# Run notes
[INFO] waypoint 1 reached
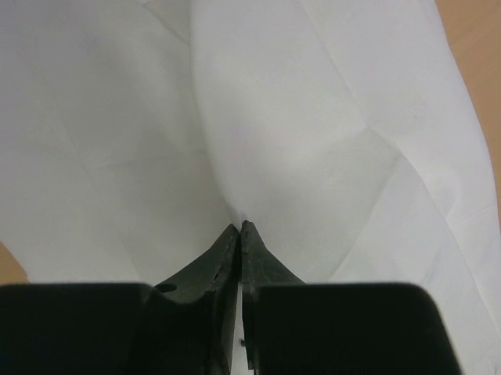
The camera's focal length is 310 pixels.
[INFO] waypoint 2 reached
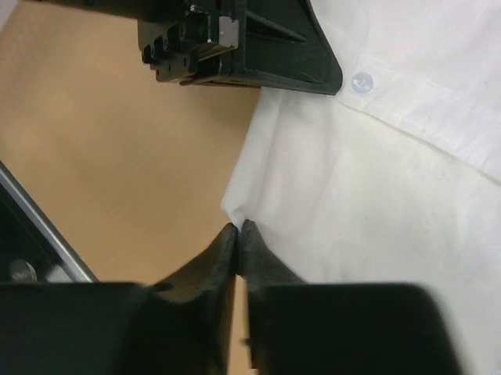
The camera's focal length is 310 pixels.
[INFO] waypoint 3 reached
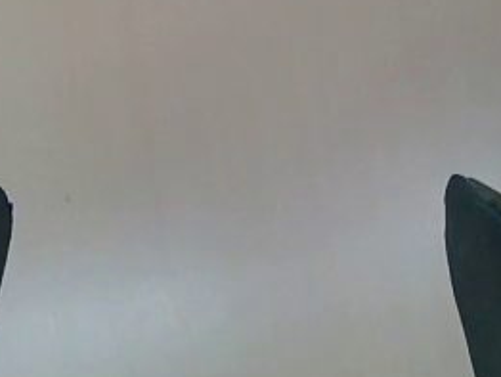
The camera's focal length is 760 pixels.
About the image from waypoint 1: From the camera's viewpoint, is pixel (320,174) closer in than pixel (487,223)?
yes

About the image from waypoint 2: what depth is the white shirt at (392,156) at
About 17.7 cm from the camera.

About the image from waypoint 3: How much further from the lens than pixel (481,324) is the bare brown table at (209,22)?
Looks like 39.0 cm.

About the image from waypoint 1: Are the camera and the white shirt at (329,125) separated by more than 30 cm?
no

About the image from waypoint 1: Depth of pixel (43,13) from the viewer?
Its depth is about 12.7 cm.

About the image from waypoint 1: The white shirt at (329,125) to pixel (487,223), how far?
Close to 15.4 cm.

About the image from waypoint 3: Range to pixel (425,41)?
It's about 49.2 cm away.

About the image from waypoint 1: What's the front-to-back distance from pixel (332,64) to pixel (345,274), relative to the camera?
Roughly 3.2 cm farther from the camera.

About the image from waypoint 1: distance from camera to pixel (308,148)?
Close to 16.5 cm.

